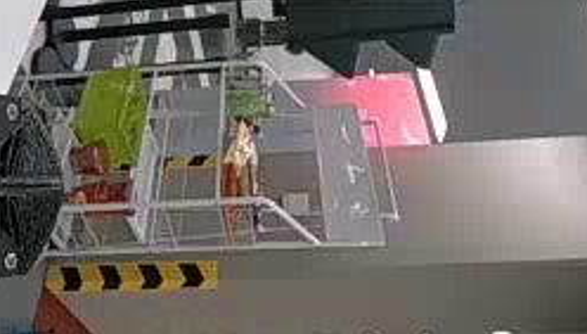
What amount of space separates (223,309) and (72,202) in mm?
1142

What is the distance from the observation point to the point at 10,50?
62.4 cm

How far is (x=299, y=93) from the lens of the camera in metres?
2.953

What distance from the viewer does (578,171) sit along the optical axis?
8.305 feet

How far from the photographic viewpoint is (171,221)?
2465mm

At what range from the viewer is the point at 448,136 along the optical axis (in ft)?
17.575

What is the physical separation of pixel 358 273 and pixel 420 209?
0.429m

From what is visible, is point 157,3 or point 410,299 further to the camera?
point 410,299

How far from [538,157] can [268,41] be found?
710.1cm

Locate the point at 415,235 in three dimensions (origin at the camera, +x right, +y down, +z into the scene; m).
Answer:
(0.531, 0.307, 2.346)

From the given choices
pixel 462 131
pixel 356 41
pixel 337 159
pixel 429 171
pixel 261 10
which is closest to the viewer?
pixel 337 159

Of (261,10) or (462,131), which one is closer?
(462,131)

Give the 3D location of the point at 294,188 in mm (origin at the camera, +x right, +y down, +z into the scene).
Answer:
(-2, 105, 2522)

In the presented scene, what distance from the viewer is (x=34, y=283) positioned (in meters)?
2.141

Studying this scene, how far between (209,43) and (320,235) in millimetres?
5566

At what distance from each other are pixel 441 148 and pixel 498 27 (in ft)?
6.000

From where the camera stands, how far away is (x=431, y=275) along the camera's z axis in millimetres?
2332

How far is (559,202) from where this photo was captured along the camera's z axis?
242.7 centimetres

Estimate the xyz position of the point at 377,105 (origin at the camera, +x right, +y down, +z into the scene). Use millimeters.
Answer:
(442, -330, 2855)

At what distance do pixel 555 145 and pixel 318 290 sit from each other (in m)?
1.351

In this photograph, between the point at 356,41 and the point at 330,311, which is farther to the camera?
the point at 330,311

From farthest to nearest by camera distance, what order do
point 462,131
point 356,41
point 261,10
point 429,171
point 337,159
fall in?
point 261,10, point 462,131, point 429,171, point 356,41, point 337,159

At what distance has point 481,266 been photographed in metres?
2.278
